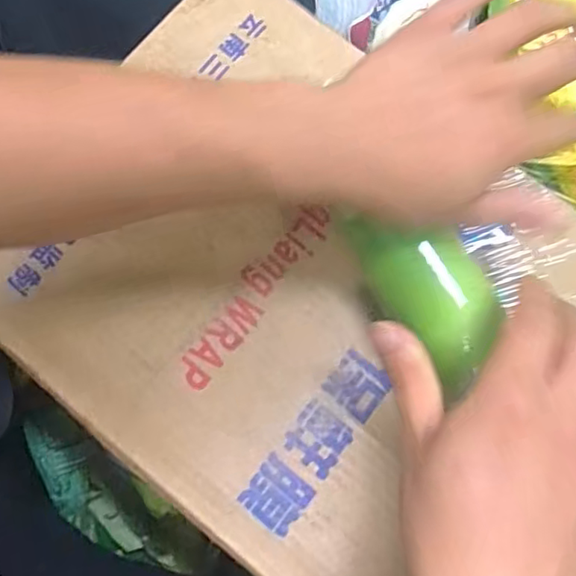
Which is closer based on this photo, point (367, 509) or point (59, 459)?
point (367, 509)

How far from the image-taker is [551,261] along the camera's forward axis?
0.37m

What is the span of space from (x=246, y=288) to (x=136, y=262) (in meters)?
0.07

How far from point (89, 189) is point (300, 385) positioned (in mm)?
174

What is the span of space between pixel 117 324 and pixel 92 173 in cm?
12.8

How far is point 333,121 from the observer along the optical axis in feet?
0.89

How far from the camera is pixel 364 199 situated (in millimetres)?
283

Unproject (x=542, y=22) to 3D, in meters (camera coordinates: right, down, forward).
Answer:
(0.122, -0.128, 0.269)

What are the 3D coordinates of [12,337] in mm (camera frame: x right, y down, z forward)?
(-165, 28, 365)

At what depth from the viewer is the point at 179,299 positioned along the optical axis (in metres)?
0.37

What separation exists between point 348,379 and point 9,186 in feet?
0.71

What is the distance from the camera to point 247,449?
0.36 meters

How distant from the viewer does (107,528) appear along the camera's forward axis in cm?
54.9

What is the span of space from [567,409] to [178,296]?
0.733ft

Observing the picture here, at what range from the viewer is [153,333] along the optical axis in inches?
14.38

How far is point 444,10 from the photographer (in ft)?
0.93

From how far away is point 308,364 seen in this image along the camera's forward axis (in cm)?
36.7

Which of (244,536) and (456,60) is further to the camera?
(244,536)

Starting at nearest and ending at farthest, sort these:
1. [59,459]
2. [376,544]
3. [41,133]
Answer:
[41,133] → [376,544] → [59,459]

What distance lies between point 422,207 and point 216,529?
21.9 cm

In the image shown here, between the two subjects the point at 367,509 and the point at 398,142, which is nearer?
the point at 398,142

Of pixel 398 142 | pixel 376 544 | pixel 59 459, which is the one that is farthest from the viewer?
pixel 59 459

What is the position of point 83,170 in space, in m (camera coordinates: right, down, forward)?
(-0.090, -0.052, 0.257)
